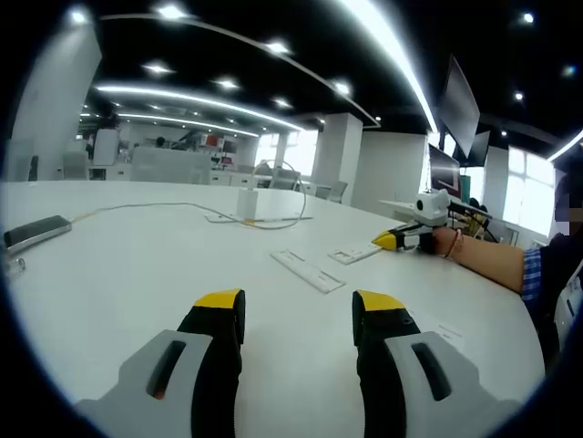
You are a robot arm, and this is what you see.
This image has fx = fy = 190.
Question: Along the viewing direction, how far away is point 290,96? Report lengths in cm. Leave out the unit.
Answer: 368.9

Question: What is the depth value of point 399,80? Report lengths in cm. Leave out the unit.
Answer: 218.3

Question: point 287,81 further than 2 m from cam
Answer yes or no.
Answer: Yes.

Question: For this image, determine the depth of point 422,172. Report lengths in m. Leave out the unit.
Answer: 3.442

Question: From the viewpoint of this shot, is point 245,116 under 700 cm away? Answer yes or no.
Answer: Yes.

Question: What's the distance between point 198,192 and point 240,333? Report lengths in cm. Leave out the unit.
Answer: 74.6

